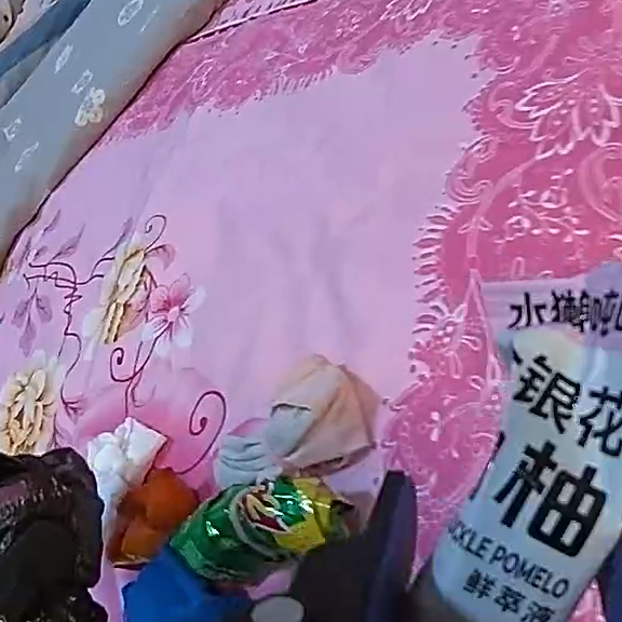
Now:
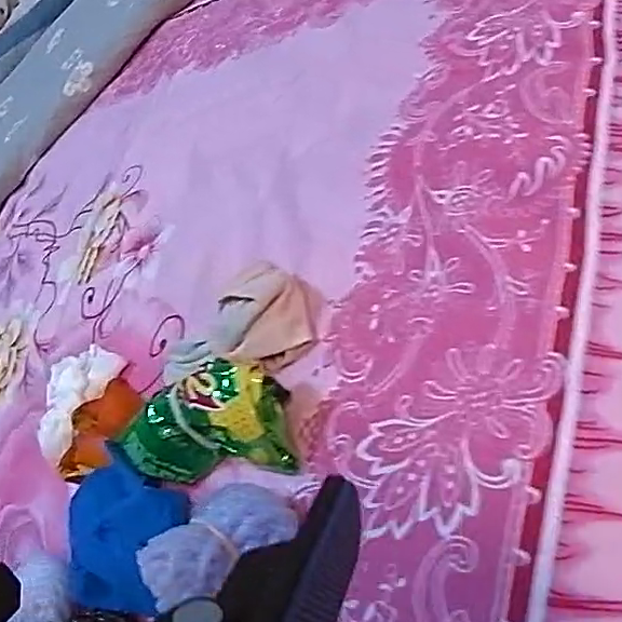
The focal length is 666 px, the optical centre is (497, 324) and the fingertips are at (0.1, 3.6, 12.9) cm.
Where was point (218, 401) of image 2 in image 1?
[283, 524]
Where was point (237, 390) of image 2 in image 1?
[302, 515]
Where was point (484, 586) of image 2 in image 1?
out of view
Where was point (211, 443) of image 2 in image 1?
[273, 553]
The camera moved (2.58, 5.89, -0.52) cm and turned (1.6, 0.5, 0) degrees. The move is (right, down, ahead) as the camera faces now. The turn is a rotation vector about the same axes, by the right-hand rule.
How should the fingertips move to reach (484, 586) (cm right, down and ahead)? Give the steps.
Same point in image 1: out of view, so can't triangulate
Depth ≈ 22.4 cm
Right of the camera ≈ -0.5 cm
Down from the camera ≈ 9.4 cm
Offset = (right, down, depth) - fingertips = (-0.5, 9.4, 22.4) - (0.1, 3.6, 12.9) = (-0.6, 5.8, 9.5) cm
Between the fingers? no
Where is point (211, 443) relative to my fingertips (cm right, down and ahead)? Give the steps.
Same point in image 1: (273, 553)
Lens distortion: too large to triangulate
Depth ≈ 28.7 cm
Right of the camera ≈ -13.4 cm
Down from the camera ≈ 5.6 cm
Offset = (right, down, depth) - fingertips = (-13.4, 5.6, 28.7) - (0.1, 3.6, 12.9) = (-13.5, 2.0, 15.8) cm
Between the fingers? no
